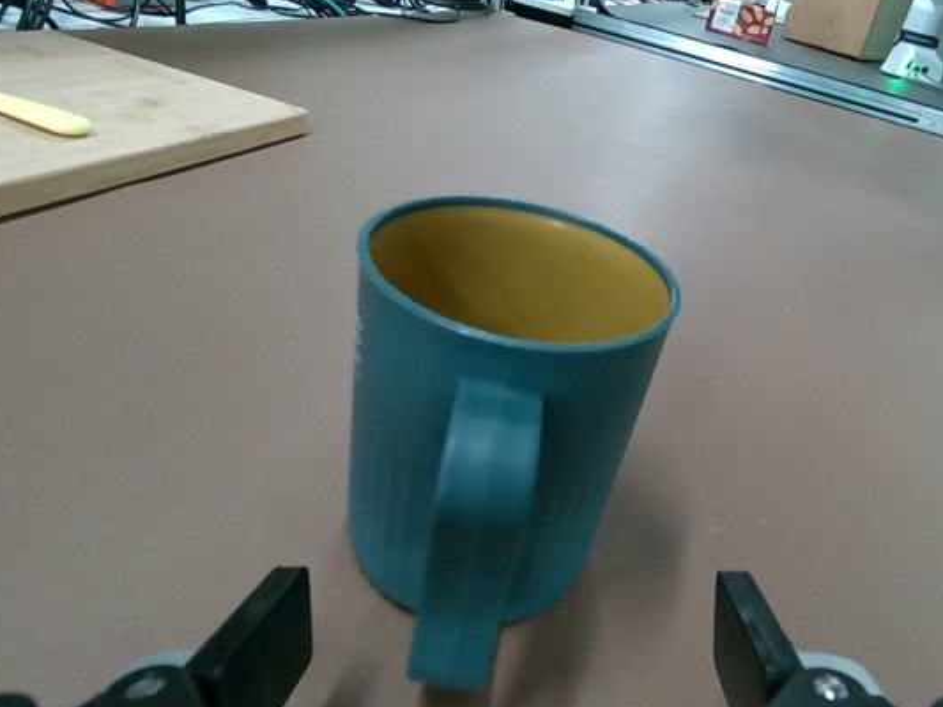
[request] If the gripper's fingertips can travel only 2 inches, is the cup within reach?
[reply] No
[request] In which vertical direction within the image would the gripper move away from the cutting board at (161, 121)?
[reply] Down
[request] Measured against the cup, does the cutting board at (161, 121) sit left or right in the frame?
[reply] Left
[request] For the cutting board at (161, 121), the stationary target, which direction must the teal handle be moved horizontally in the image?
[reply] Left
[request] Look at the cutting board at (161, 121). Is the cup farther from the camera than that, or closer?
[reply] Closer
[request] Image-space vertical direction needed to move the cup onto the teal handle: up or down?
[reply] Down
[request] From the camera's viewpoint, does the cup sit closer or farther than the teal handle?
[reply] Farther
